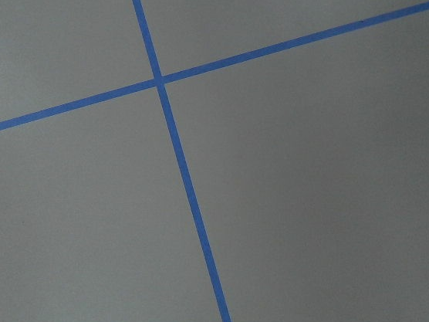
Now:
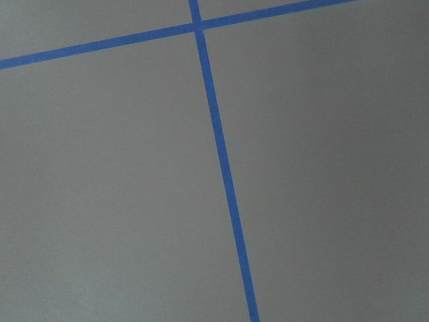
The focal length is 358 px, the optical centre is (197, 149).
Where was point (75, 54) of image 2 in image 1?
[51, 115]
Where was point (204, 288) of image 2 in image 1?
[185, 321]
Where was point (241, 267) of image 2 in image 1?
[218, 298]
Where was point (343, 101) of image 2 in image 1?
[296, 136]
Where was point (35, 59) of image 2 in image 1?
[16, 123]
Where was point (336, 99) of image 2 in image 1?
[289, 134]
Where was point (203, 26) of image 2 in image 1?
[164, 81]
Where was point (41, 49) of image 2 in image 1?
[21, 114]
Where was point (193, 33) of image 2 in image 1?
[155, 88]
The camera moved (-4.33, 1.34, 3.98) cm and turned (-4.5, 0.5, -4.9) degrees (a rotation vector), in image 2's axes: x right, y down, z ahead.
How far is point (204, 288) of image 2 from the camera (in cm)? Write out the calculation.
In image 1: (185, 321)
Lens distortion: small
With the camera's turn undone = (185, 321) rotated by (4.5, -0.5, 4.9) degrees = (169, 286)
Shift in x = 169 - 204 = -35 px
Pixels from centre = 169 - 197 = -28 px
Depth = (focal length · move right - pixels from centre · move ahead) / shift = (358 · (-4.33) - (-28) · 3.98) / (-35) = (-1550.14 - (-111.44)) / (-35) = -1438.7 / (-35) = 41.1 cm
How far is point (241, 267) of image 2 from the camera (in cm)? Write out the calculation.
In image 1: (218, 298)
Lens distortion: small
With the camera's turn undone = (218, 298) rotated by (4.5, -0.5, 4.9) degrees = (203, 267)
Shift in x = 203 - 241 = -38 px
Pixels from centre = 203 - 197 = 6 px
Depth = (focal length · move right - pixels from centre · move ahead) / shift = (358 · (-4.33) - 6 · 3.98) / (-38) = (-1550.14 - 23.88) / (-38) = -1574.02 / (-38) = 41.4 cm
